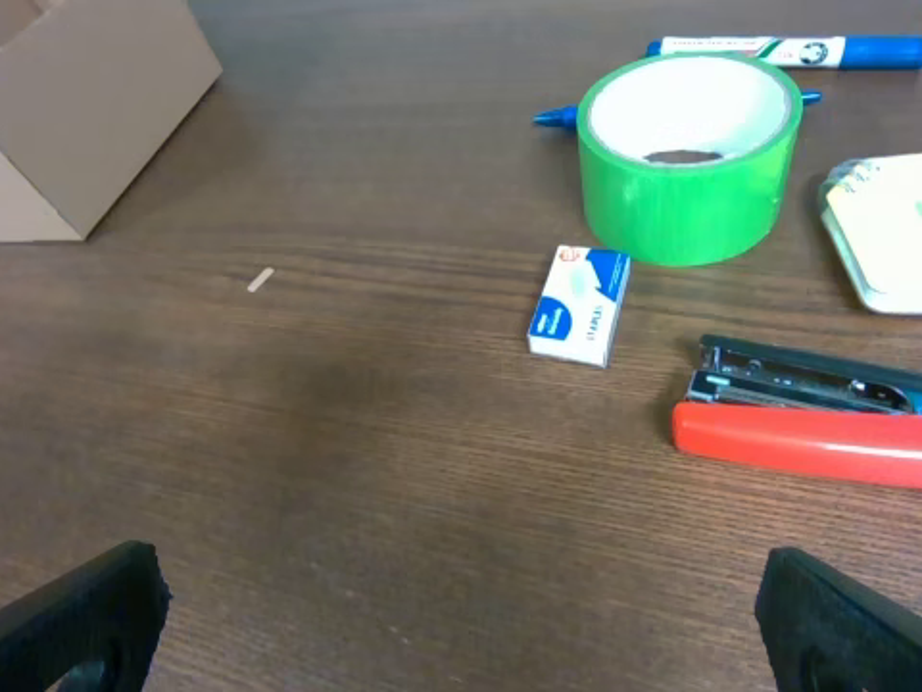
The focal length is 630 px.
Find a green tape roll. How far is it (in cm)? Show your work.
Position in the image: (684, 214)
Opposite edges: (581, 159), (790, 159)
Size in the image = 790 - 581 = 209 px
Actual size ≈ 8.2 cm
Depth = focal length × actual size / size in the image = 630 × 8.2 / 209 = 24.7 cm
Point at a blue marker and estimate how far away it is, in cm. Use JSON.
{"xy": [834, 50], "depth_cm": 32.6}
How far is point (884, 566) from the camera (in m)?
0.185
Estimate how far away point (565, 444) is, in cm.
23.3
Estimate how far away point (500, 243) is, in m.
0.308
